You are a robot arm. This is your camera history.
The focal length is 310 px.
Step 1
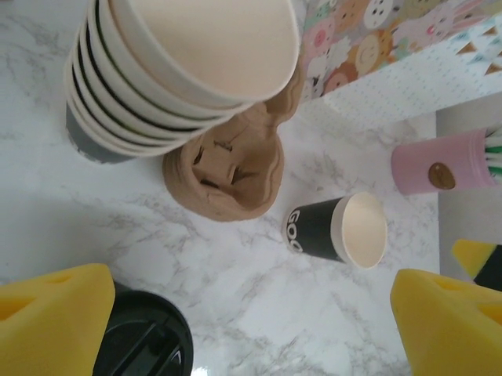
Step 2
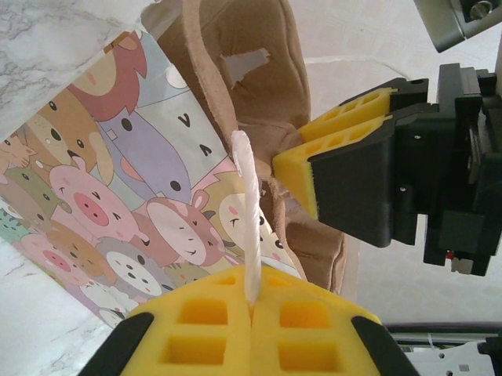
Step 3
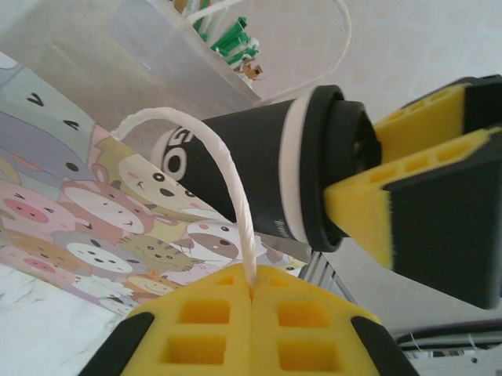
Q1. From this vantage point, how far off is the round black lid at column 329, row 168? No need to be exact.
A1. about 135 mm

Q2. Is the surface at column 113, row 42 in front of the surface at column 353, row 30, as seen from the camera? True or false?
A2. true

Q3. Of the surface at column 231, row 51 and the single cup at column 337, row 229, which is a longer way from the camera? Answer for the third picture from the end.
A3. the single cup at column 337, row 229

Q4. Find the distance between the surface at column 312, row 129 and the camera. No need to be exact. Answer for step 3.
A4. about 134 mm

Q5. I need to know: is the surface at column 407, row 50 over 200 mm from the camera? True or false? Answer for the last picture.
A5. true

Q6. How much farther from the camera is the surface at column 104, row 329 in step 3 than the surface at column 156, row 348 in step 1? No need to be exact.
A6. 154 mm

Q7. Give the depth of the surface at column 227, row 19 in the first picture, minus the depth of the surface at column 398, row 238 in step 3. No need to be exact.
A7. 44 mm

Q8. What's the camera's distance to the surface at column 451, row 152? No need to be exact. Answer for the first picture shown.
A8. about 525 mm

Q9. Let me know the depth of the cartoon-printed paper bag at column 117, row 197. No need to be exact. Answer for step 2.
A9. about 183 mm

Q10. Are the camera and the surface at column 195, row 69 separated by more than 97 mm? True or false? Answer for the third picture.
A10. true

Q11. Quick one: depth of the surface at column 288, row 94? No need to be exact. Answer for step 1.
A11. about 343 mm

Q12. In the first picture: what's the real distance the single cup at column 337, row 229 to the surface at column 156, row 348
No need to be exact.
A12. about 211 mm

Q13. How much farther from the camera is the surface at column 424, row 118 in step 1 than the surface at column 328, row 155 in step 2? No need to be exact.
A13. 594 mm

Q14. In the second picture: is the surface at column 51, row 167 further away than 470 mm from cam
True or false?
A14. false

